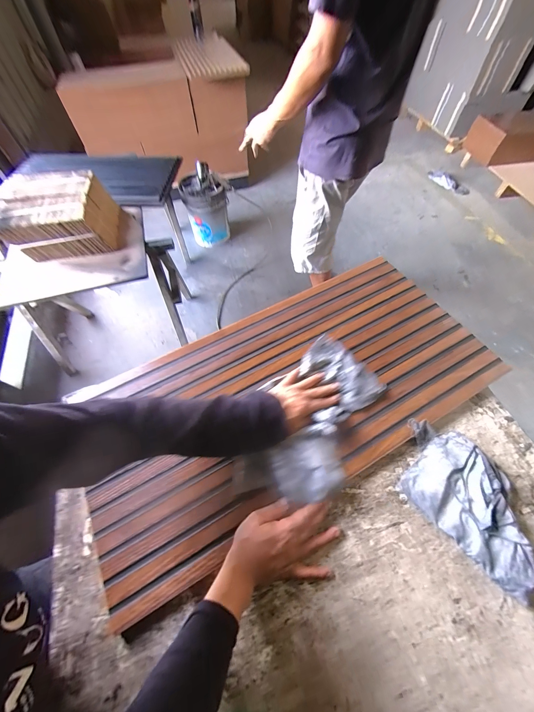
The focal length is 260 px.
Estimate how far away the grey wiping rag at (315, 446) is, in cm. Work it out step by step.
Edges: (353, 356), (288, 502)
Real size ≈ 28.3 cm
Size in the image = √((353 − 288)² + (502 − 356)²) = 160 px
Distance from the camera = focal length × real size ÷ size in the image = 260 × 28.3 ÷ 160 = 46.0 cm
